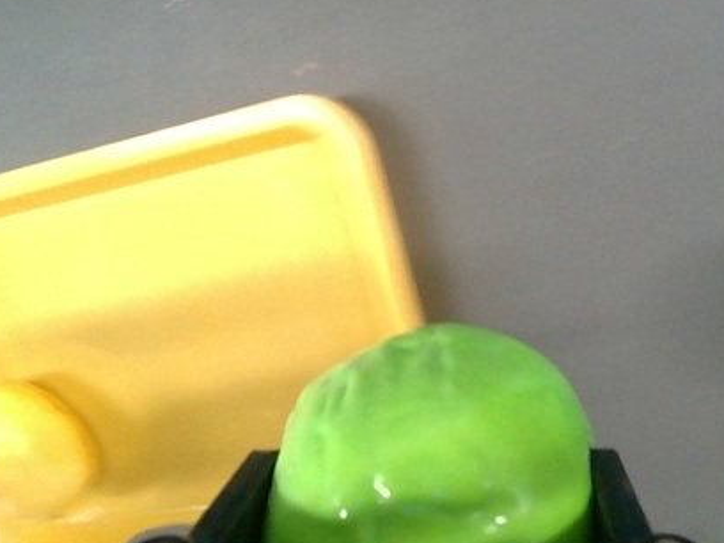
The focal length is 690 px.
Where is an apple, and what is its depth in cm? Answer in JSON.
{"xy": [423, 492], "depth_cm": 12.1}
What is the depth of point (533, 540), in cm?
12.4
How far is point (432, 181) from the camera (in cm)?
35.3
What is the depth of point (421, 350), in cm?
15.3
